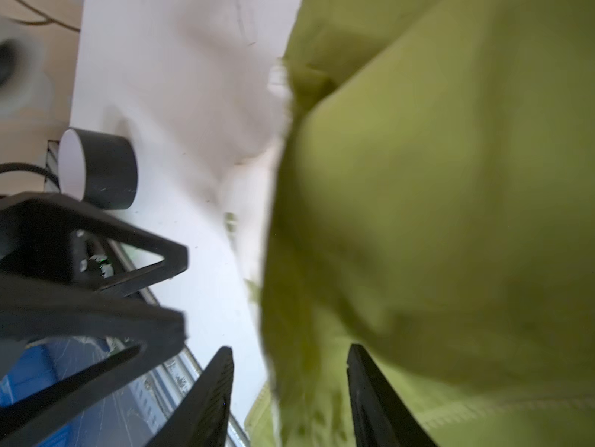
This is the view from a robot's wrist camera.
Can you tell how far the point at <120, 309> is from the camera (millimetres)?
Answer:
86 millimetres
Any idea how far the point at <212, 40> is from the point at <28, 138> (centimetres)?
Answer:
45.1 centimetres
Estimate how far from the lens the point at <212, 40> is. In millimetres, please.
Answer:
203 millimetres
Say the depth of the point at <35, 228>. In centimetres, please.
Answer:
11.7 centimetres
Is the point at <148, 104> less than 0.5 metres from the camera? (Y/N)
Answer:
Y
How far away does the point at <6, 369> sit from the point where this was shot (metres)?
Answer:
0.096 metres
